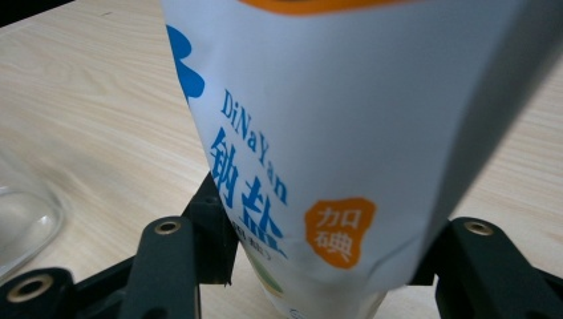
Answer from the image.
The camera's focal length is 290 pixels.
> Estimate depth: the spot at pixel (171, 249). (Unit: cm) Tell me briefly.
From the lens, the spot at pixel (171, 249) is about 6.1 centimetres away.
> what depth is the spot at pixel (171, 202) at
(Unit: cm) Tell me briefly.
The range from the camera to the spot at pixel (171, 202) is 18.6 centimetres.
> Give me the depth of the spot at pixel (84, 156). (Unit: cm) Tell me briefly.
From where the picture was taken, the spot at pixel (84, 156) is about 22.2 centimetres away.
